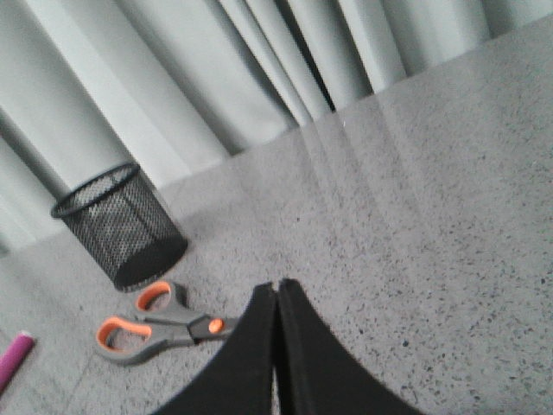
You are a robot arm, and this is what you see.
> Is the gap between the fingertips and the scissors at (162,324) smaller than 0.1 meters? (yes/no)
no
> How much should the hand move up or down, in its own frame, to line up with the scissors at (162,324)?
down: 0.133 meters
